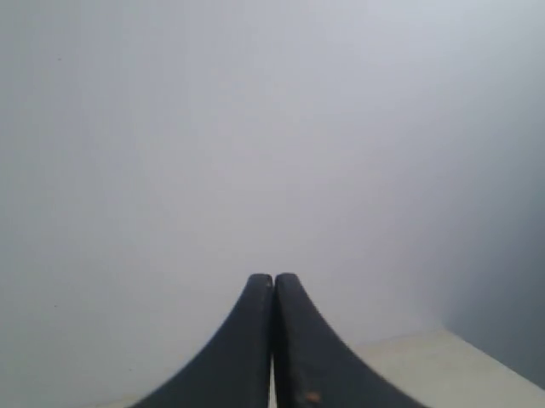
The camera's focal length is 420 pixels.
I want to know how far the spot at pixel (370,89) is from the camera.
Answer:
63.0cm
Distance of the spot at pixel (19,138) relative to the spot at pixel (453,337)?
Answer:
72.8cm
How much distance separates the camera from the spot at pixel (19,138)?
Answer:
56.2cm
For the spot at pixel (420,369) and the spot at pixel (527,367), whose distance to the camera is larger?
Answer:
the spot at pixel (527,367)
